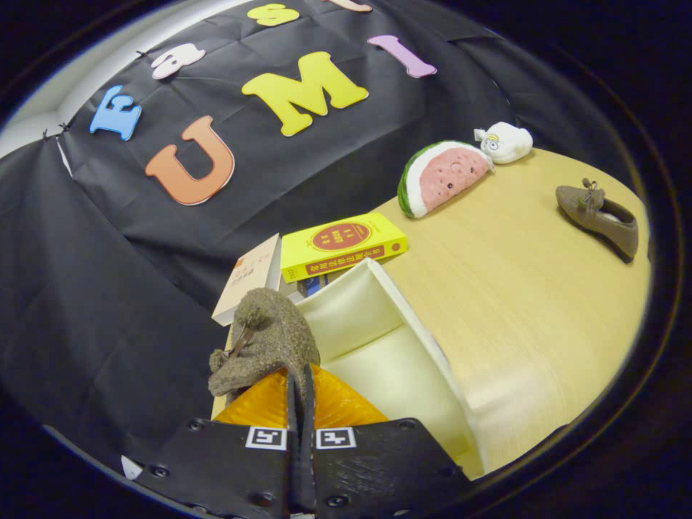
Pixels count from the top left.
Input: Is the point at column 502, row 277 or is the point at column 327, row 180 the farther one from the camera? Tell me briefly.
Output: That would be the point at column 327, row 180.
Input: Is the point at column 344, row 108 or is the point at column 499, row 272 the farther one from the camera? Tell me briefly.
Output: That would be the point at column 344, row 108.
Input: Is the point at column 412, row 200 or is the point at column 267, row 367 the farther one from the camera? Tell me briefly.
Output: That would be the point at column 412, row 200.
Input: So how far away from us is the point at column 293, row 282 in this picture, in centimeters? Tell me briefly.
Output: Its depth is about 47.4 cm.
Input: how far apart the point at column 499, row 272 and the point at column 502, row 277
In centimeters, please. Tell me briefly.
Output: It's about 1.3 cm.
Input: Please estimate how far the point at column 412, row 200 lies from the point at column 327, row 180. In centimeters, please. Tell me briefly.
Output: About 34.7 cm.
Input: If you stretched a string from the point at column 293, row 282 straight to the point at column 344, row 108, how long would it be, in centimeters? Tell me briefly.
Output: It comes to 68.3 cm.
